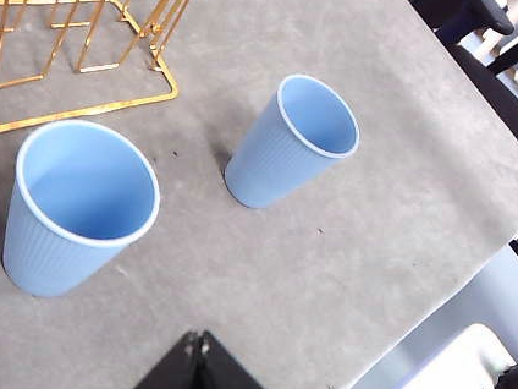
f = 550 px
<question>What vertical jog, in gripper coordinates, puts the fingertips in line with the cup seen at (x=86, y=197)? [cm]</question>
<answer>Move the gripper 3.4 centimeters down.</answer>
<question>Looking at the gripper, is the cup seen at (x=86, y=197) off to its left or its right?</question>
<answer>It's left for the cup seen at (x=86, y=197).</answer>
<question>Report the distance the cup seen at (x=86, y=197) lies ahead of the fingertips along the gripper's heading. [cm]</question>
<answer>24.7 centimeters or so.</answer>
